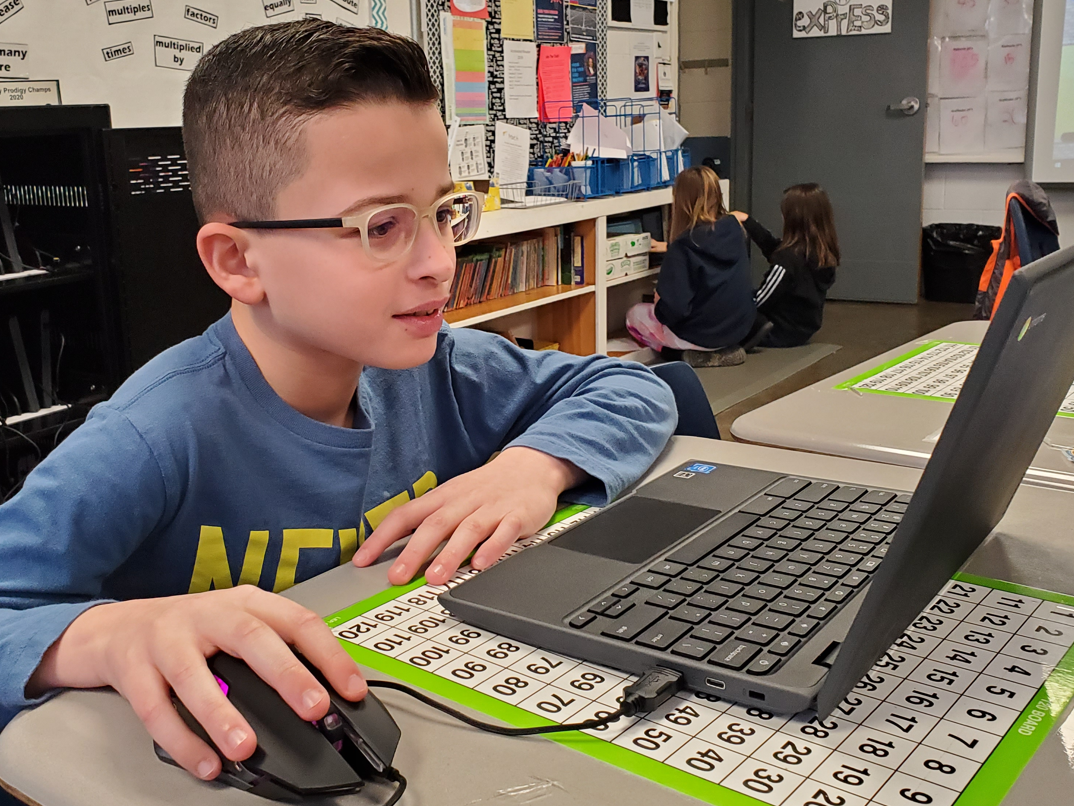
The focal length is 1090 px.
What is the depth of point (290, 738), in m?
0.56
